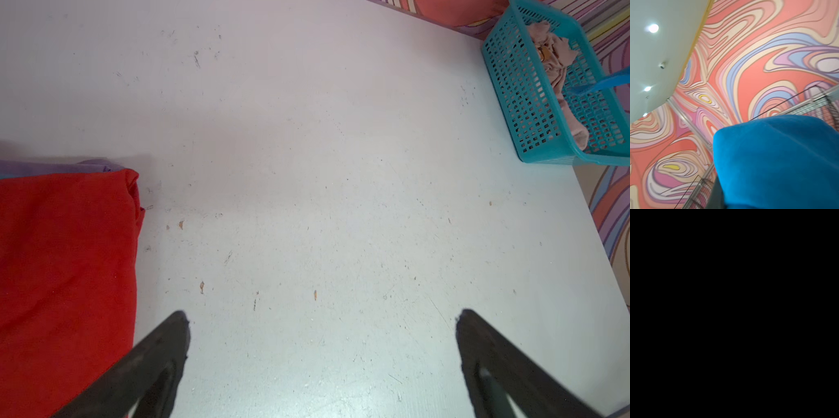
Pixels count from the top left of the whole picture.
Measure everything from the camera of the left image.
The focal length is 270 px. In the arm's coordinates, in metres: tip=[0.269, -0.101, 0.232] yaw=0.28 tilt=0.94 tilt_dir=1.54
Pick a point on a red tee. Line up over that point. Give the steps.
Red tee: at (29, 271)
Spot straight below the gripper: (235, 310)
Gap right in the image ≈ -0.146 m
Gap up in the image ≈ 0.026 m
Image right, in the arm's axes = (cos(yaw), sin(yaw)) = (cos(0.28), sin(0.28)) = (0.961, 0.276)
Image up, in the arm's axes = (-sin(yaw), cos(yaw)) = (-0.276, 0.961)
Move = gap right × image right + gap up × image up = -0.146 × (0.961, 0.276) + 0.026 × (-0.276, 0.961) = (-0.147, -0.015) m
Target = tip + move = (0.269, -0.101) + (-0.147, -0.015) = (0.122, -0.116) m
Length of the move = √((-0.147)² + (-0.015)²) = 0.148 m
Lined up before moving (within 0.02 m)? 0.148 ≥ 0.02, so no
